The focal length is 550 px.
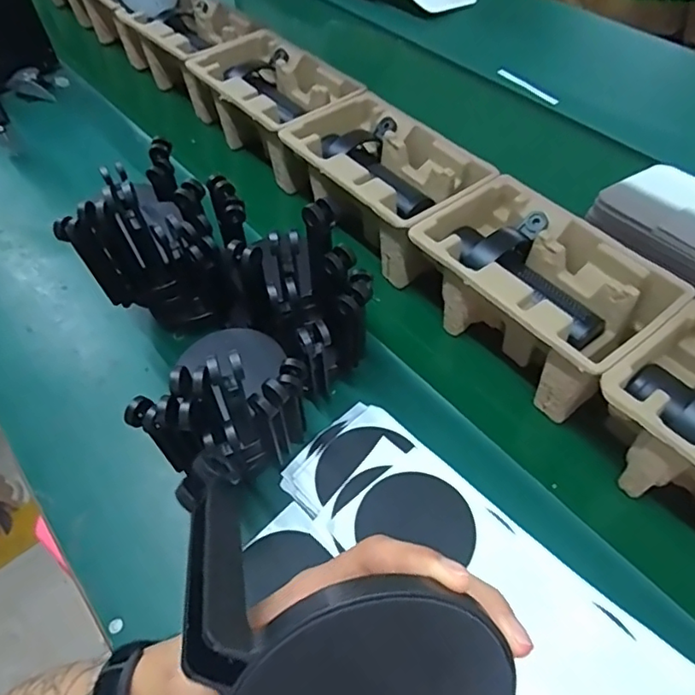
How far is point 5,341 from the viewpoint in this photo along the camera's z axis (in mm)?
616

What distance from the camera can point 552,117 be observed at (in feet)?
2.996

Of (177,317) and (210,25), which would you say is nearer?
(177,317)

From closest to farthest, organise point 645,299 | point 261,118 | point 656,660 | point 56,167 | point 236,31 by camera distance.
point 656,660, point 645,299, point 261,118, point 56,167, point 236,31

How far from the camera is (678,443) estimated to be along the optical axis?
39.5 centimetres

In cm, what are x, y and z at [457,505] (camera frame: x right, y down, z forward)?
(9.2, 13.2, 46.3)

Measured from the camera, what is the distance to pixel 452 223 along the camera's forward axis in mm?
568

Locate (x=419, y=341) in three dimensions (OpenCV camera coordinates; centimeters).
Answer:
(8.3, -0.7, 63.2)

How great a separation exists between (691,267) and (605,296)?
0.091m

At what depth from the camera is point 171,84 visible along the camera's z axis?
36.11 inches

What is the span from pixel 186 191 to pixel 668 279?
0.441 m

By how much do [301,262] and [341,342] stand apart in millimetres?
85

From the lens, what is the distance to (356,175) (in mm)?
595

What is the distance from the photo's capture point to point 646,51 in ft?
3.160

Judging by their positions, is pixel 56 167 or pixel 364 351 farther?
pixel 56 167

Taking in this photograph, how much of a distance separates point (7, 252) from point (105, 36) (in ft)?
1.828

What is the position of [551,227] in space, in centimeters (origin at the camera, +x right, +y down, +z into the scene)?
(20.4, -12.0, 55.2)

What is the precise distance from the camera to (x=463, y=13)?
112.6cm

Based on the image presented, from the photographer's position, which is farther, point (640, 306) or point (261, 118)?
point (261, 118)

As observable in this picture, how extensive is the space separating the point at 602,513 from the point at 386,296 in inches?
12.49

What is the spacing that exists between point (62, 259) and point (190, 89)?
34.3 cm

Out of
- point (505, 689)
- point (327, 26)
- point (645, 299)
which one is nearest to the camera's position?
point (505, 689)

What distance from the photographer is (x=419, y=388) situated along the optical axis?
547mm
